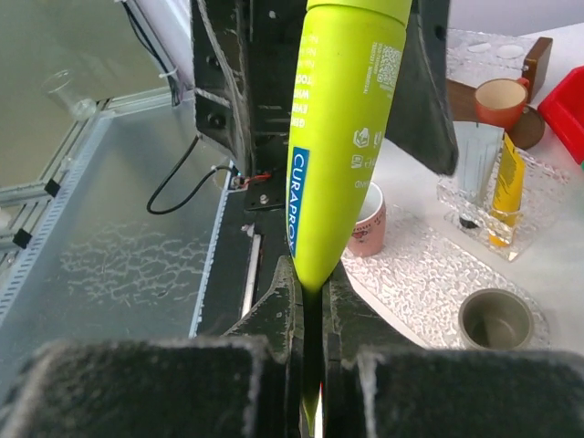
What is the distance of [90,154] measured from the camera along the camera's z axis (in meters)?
0.87

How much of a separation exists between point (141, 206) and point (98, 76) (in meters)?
0.44

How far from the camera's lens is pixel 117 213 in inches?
27.99

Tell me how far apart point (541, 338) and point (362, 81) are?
0.40 m

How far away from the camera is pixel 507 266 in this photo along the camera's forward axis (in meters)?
0.44

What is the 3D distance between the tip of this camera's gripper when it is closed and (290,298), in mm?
51

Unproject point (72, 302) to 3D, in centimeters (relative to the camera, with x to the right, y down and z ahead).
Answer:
(-32.9, 12.6, 61.2)

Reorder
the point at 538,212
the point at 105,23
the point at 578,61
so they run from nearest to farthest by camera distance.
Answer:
the point at 538,212, the point at 578,61, the point at 105,23

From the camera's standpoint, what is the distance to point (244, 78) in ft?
0.56

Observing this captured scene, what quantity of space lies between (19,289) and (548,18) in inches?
42.08

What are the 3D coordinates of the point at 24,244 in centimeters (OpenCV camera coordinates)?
(-47.9, 4.5, 73.4)

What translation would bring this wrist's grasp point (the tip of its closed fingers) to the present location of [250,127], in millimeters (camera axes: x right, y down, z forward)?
(-26, -55, 15)

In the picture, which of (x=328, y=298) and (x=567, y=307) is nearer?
(x=328, y=298)

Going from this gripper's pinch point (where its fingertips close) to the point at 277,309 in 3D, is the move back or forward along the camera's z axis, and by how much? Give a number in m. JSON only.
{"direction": "back", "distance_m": 0.057}

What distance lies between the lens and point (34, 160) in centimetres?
102.2

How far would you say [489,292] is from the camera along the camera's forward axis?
1.220ft

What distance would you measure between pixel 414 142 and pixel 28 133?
1.10 m

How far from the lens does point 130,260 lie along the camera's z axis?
628 mm

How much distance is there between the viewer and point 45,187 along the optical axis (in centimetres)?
79.6

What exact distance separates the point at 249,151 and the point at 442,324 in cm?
34.9

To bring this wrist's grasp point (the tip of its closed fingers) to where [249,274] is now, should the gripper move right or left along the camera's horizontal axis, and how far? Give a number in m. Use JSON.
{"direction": "left", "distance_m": 0.065}

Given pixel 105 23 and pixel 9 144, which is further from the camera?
pixel 9 144

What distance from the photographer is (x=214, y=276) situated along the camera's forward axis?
1.828 feet

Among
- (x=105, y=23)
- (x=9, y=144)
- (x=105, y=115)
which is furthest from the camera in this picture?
(x=9, y=144)

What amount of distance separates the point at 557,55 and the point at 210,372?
80.0cm

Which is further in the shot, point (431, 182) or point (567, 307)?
point (431, 182)

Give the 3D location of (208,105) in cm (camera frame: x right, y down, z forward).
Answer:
(-4.2, -5.8, 20.3)
